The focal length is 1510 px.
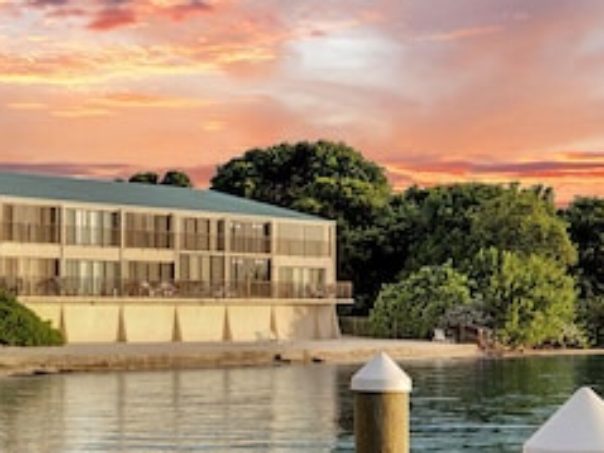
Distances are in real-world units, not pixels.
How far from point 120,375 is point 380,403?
56226mm

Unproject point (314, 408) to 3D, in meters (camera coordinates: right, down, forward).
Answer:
(0.39, 5.54, 45.86)

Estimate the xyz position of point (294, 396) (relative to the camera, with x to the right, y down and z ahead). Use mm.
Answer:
(-258, 5839, 51912)

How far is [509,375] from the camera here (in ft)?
226

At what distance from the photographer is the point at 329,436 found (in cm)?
3679

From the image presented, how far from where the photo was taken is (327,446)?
113 ft

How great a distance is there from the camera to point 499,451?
33.5 m

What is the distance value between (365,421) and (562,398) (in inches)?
1691

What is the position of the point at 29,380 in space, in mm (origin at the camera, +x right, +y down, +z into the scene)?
(-11130, 6284, 60628)

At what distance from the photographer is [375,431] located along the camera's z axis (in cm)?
1027

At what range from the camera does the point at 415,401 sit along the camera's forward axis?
165ft

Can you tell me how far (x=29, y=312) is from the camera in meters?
75.6

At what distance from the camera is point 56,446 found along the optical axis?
33215 mm

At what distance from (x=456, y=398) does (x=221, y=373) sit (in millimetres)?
19160

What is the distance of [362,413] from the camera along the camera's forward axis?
10.4m
